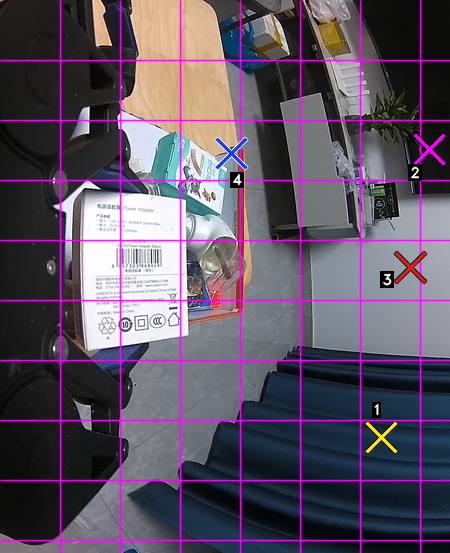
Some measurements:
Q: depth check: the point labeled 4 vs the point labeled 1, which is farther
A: My answer is the point labeled 1.
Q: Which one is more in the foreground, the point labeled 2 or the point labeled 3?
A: The point labeled 2.
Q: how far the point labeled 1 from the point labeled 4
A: Roughly 110.7 centimeters in a straight line.
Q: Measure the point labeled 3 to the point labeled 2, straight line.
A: About 66.4 centimeters apart.
